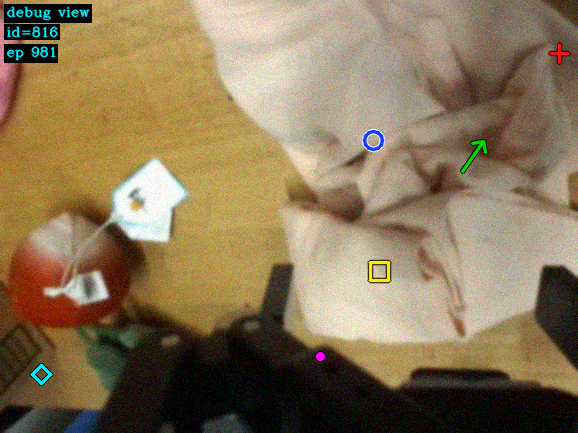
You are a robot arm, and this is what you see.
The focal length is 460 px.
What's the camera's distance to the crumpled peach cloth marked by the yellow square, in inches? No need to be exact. 8 inches
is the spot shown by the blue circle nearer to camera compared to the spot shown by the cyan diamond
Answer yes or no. yes
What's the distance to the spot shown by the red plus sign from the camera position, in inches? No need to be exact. 8 inches
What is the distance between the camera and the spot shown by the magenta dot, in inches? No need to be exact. 4 inches
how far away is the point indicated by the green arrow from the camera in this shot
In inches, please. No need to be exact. 8 inches
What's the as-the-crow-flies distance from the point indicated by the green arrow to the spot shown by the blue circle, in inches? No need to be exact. 2 inches
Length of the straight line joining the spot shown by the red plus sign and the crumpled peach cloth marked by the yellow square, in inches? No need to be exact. 5 inches
